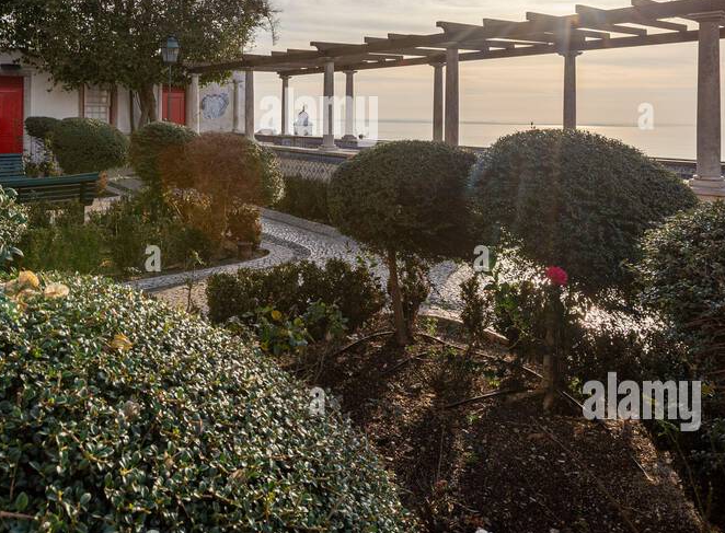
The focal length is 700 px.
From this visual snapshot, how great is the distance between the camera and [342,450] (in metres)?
2.59

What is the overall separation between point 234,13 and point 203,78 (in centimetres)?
356

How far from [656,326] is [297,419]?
301 cm

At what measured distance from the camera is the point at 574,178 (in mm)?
4713

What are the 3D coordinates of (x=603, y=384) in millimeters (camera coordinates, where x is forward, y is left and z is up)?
(4723, -1518, -723)

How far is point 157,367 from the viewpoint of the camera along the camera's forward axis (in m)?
2.13

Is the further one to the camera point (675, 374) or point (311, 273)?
point (311, 273)

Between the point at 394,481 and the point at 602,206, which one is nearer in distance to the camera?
the point at 394,481

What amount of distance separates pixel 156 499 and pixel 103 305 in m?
0.83

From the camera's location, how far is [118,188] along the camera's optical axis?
1521cm

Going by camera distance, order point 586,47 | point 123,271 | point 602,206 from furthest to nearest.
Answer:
point 586,47
point 123,271
point 602,206

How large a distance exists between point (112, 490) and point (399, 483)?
2407mm

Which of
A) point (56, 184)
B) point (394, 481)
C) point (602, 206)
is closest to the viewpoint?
point (394, 481)

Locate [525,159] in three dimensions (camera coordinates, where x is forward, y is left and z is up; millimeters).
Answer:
(4886, -1115, 753)

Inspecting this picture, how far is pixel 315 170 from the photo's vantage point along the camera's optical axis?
14621 millimetres

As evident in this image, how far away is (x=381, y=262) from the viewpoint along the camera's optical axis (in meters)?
6.37

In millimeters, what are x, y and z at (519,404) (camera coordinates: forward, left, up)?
(4957, -1036, -895)

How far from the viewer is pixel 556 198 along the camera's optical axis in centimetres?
469

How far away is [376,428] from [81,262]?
13.0 feet

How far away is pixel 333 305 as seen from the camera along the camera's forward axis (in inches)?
229

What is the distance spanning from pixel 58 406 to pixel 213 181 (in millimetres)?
7955

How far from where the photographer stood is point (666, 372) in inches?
171
